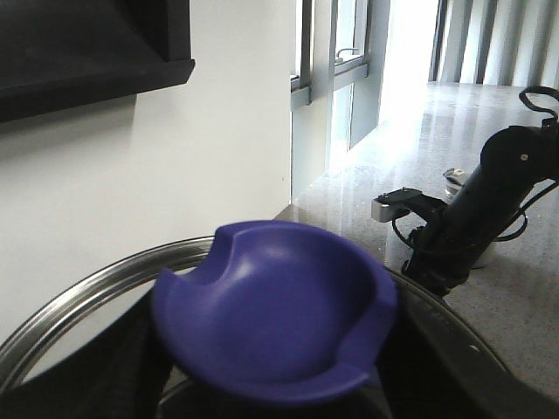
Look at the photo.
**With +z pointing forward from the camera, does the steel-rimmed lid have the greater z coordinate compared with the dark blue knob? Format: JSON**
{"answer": "yes"}

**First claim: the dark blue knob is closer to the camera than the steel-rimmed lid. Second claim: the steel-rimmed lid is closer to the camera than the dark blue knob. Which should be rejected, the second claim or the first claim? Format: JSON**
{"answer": "the second claim"}

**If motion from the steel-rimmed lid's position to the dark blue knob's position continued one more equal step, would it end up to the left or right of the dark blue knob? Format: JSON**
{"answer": "right"}

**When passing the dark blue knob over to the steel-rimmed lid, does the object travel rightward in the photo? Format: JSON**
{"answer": "no"}

